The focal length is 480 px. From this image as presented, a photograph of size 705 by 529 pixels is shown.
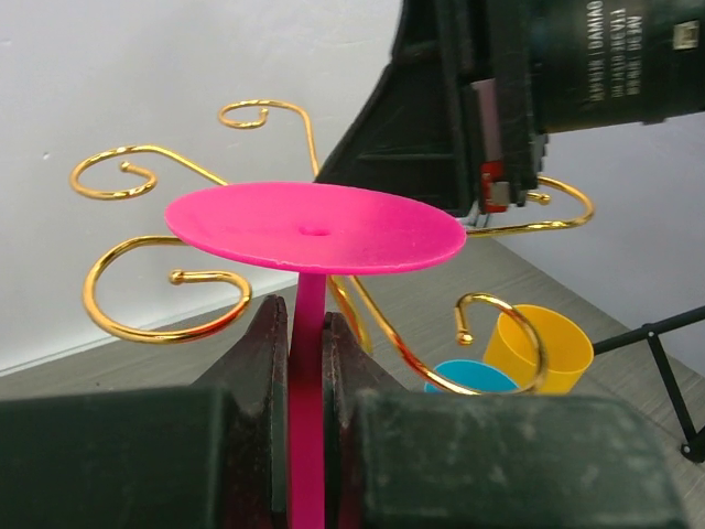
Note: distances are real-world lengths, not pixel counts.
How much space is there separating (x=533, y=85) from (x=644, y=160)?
659 millimetres

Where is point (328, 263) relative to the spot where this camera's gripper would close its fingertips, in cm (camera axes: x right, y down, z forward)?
(0.8, -1.9, -5.1)

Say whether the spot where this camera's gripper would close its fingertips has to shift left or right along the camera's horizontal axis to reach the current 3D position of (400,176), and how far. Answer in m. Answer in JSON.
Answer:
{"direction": "right", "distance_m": 0.033}

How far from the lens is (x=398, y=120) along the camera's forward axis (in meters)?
0.192

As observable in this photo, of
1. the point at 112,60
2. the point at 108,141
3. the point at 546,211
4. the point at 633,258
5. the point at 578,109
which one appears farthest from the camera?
the point at 546,211

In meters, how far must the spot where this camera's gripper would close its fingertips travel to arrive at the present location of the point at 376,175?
0.086

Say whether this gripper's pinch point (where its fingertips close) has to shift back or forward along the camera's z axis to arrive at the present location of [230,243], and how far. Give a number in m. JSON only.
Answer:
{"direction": "back", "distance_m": 0.049}

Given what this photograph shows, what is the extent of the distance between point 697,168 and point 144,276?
0.735m

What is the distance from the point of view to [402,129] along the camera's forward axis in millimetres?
193

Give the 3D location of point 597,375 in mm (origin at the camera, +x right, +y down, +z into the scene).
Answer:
(321, 146, 643)

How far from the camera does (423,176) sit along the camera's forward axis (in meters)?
0.198

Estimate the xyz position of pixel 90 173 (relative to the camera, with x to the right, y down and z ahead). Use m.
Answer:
(-0.270, -0.094, 0.472)

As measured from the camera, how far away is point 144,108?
47.2cm

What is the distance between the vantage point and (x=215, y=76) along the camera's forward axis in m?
0.501

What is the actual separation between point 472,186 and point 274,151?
452 millimetres

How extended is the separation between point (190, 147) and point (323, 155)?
188 millimetres

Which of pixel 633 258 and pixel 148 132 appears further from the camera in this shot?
pixel 633 258

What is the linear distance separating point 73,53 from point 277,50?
20.9cm

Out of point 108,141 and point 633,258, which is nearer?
point 108,141

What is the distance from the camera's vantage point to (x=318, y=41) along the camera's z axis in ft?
1.810

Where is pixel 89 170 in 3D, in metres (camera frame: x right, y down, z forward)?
(-0.270, -0.097, 0.470)

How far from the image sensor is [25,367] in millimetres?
518

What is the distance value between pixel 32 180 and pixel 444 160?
17.04 inches

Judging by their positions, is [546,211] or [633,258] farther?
[546,211]

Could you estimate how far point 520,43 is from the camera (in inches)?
5.81

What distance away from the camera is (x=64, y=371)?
1.702 feet

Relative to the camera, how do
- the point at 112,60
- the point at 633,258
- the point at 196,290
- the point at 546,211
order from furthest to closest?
the point at 546,211 > the point at 633,258 > the point at 196,290 > the point at 112,60
